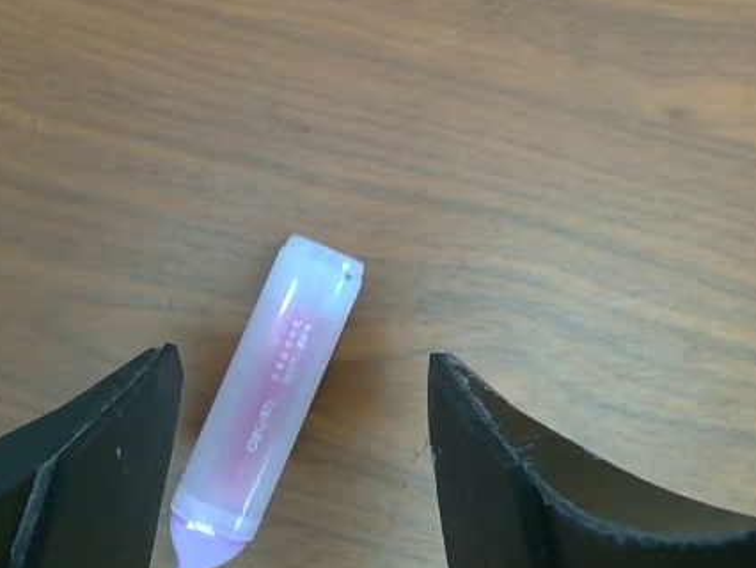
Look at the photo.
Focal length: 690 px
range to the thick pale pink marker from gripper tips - 3cm
